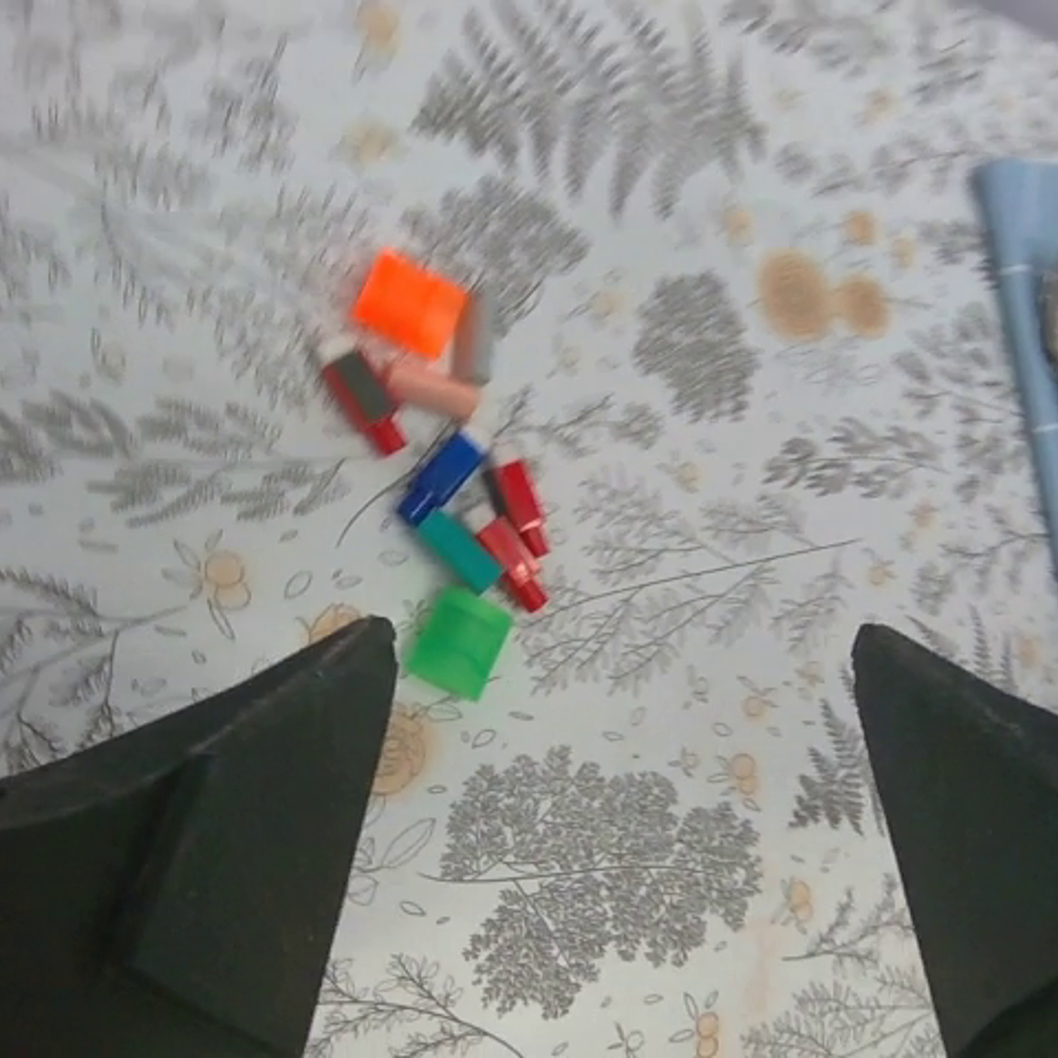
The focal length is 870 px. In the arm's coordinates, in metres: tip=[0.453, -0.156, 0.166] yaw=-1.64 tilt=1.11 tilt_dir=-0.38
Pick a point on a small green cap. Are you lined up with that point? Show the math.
Small green cap: at (455, 655)
Spot straight below the gripper: (386, 650)
Error right in the picture ≈ 0.019 m
Error up in the picture ≈ -0.002 m
Picture right, in the arm's axes = (cos(yaw), sin(yaw)) = (cos(-1.64), sin(-1.64)) = (-0.069, -0.998)
Picture up, in the arm's axes = (-sin(yaw), cos(yaw)) = (0.998, -0.069)
Move = error right × picture right + error up × picture up = 0.019 × (-0.069, -0.998) + (-0.002) × (0.998, -0.069) = (-0.003, -0.019) m
Goal = tip + move = (0.453, -0.156) + (-0.003, -0.019) = (0.450, -0.175) m
Length of the move = √((-0.003)² + (-0.019)²) = 0.019 m
Lined up (within 0.02 m)? 0.019 < 0.02, so yes
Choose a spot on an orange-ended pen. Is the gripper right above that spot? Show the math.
Orange-ended pen: at (419, 386)
Spot straight below the gripper: (386, 650)
Error right in the picture ≈ 0.004 m
Error up in the picture ≈ 0.084 m
Picture right, in the arm's axes = (cos(yaw), sin(yaw)) = (cos(-1.64), sin(-1.64)) = (-0.069, -0.998)
Picture up, in the arm's axes = (-sin(yaw), cos(yaw)) = (0.998, -0.069)
Move = error right × picture right + error up × picture up = 0.004 × (-0.069, -0.998) + 0.084 × (0.998, -0.069) = (0.084, -0.010) m
Goal = tip + move = (0.453, -0.156) + (0.084, -0.010) = (0.537, -0.166) m
Length of the move = √(0.084² + (-0.010)²) = 0.085 m
Lined up (within 0.02 m)? 0.085 ≥ 0.02, so no
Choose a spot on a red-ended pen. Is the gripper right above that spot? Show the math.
Red-ended pen: at (512, 486)
Spot straight below the gripper: (386, 650)
Error right in the picture ≈ 0.036 m
Error up in the picture ≈ 0.055 m
Picture right, in the arm's axes = (cos(yaw), sin(yaw)) = (cos(-1.64), sin(-1.64)) = (-0.069, -0.998)
Picture up, in the arm's axes = (-sin(yaw), cos(yaw)) = (0.998, -0.069)
Move = error right × picture right + error up × picture up = 0.036 × (-0.069, -0.998) + 0.055 × (0.998, -0.069) = (0.052, -0.040) m
Goal = tip + move = (0.453, -0.156) + (0.052, -0.040) = (0.505, -0.196) m
Length of the move = √(0.052² + (-0.040)²) = 0.066 m
Lined up (within 0.02 m)? 0.066 ≥ 0.02, so no
